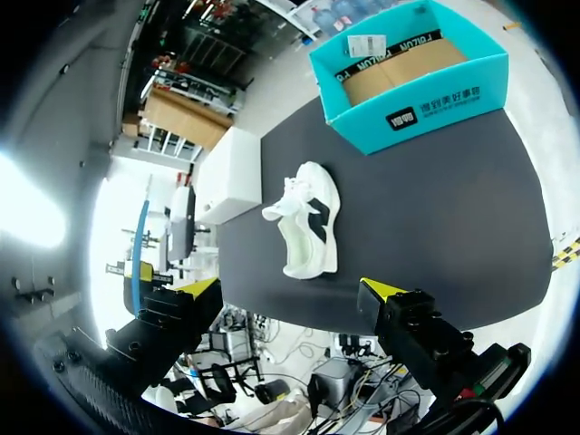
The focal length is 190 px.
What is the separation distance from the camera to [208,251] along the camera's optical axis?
1749 mm

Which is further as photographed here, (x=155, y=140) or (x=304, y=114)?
(x=155, y=140)

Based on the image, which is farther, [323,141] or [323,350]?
[323,350]

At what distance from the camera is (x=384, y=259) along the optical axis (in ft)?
1.163

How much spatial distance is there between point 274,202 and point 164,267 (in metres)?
2.858

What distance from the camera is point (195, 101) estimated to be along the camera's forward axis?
9.345 feet

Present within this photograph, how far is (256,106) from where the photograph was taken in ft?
8.875

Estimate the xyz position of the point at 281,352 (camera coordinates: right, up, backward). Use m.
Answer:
(-0.098, -1.351, -1.505)

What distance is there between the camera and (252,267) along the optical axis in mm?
681

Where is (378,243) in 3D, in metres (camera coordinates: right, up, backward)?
(0.182, -0.062, -0.370)

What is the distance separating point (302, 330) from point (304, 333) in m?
0.041

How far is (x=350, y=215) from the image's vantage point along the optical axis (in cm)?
43.0

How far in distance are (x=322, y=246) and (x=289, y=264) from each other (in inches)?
3.33

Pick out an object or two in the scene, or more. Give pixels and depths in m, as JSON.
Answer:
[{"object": "shoe", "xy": [304, 223], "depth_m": 0.400}, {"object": "shoebox", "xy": [426, 99], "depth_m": 0.220}, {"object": "table", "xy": [436, 209], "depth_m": 0.289}, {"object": "white box", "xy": [230, 172], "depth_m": 0.619}]

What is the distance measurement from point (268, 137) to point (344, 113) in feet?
1.654

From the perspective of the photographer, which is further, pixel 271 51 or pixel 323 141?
pixel 271 51

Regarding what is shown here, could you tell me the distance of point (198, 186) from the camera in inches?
34.58

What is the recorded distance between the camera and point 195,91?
8.664 feet
